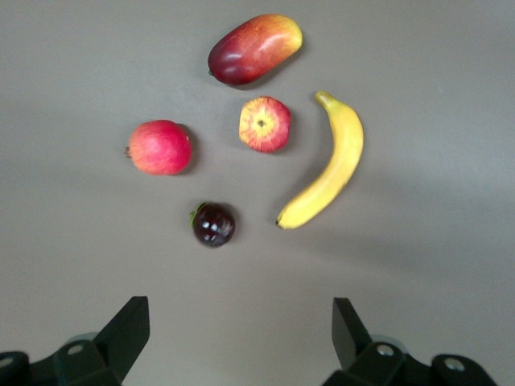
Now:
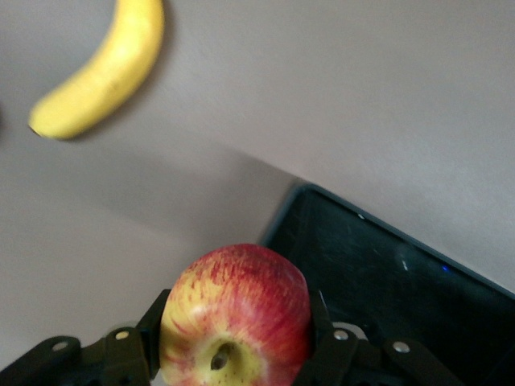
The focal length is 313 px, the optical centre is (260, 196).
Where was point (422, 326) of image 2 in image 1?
out of view
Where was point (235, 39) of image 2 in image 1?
[409, 132]
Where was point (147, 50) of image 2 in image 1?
[358, 155]
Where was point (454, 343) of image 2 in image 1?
out of view
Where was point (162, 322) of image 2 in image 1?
on the gripper
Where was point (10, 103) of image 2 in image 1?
[249, 207]
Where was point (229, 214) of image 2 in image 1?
[421, 252]
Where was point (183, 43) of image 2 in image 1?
[372, 142]
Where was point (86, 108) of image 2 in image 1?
[322, 203]
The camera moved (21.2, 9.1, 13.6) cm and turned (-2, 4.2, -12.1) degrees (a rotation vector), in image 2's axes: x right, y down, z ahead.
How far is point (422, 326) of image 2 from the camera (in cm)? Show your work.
Same point in image 1: out of view, so can't triangulate
Depth by eye ≈ 33.8 cm
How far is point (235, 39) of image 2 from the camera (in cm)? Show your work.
Same point in image 1: (409, 132)
Lens distortion: small
Corrected for the turn = (409, 132) rotated by (2, -4.2, 12.1) degrees = (393, 152)
Shift in x = 393 - 235 = 158 px
Pixels from centre = 393 - 260 = 133 px
Depth = (focal length × move right - pixels from centre × move ahead) / shift = (313 × 21.2 - 133 × 13.6) / 158 = (6635.6 - 1808.8) / 158 = 4826.8 / 158 = 30.5 cm
